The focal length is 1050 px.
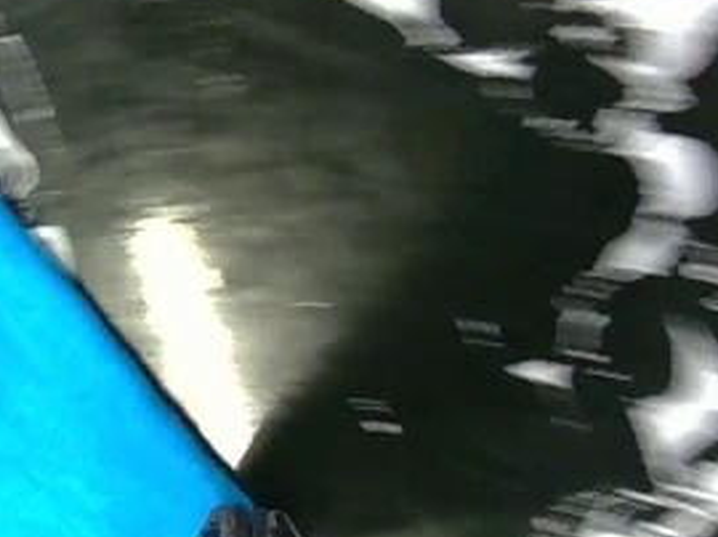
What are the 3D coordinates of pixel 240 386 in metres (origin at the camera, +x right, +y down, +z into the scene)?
(-0.016, 0.016, 0.140)

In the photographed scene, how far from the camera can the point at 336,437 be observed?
0.460 feet

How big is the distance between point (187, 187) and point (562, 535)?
0.221ft

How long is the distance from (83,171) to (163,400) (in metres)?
0.033

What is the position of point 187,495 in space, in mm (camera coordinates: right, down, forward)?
(-24, 32, 145)

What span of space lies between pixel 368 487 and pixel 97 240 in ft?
0.163

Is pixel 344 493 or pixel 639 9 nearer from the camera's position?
pixel 639 9

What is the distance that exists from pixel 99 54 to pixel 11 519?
6.9 centimetres

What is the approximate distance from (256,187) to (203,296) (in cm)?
1.7

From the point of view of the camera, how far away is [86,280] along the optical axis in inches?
5.47

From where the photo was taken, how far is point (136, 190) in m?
0.134

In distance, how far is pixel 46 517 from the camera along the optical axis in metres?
0.148

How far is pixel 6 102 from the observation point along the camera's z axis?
5.23 inches

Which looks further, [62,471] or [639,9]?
[62,471]

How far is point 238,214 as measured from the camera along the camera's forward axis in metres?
0.132

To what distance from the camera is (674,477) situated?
134 millimetres

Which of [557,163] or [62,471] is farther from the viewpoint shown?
[62,471]

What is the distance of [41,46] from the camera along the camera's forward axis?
0.130 metres

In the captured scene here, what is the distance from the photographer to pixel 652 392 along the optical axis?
131 mm

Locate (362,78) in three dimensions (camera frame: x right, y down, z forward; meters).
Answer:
(0.000, -0.022, 0.124)
